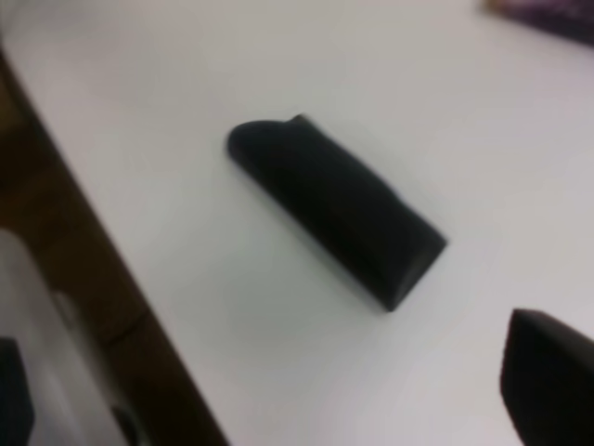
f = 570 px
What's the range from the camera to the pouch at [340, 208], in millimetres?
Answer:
about 374 millimetres
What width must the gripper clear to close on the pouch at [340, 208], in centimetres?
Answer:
about 6.0 centimetres
